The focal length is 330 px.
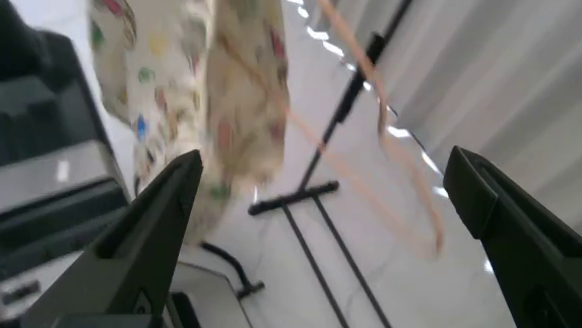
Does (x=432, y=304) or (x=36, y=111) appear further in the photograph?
(x=432, y=304)

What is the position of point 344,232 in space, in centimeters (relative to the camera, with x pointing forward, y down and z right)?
(129.1, 26.8, 21.2)

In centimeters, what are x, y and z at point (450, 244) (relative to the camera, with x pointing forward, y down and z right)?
(137.2, 34.2, 67.9)

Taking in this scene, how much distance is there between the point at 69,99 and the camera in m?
0.397

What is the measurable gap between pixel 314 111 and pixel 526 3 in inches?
36.42

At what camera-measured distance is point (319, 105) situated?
1.672 m

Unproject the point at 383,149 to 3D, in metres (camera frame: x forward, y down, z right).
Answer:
(1.595, -0.070, 0.450)

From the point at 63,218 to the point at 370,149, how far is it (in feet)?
4.580

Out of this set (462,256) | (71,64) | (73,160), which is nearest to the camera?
(73,160)

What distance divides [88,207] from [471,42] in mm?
1355

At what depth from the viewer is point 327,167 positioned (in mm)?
1459

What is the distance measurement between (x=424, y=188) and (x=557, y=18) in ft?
2.654

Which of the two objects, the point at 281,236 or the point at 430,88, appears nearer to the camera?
the point at 281,236

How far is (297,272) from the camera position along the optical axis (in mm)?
1144

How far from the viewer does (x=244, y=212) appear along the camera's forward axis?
1223 mm

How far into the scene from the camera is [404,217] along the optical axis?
4.597ft

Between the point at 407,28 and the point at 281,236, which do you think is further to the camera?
the point at 407,28

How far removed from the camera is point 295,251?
1.186 m

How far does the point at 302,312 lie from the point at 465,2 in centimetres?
125.9

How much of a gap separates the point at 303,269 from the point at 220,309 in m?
0.429

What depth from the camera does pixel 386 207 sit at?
55.47 inches

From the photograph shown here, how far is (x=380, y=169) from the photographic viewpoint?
152.6 cm

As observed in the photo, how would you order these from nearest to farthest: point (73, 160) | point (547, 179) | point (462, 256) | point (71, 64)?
point (73, 160) → point (71, 64) → point (547, 179) → point (462, 256)
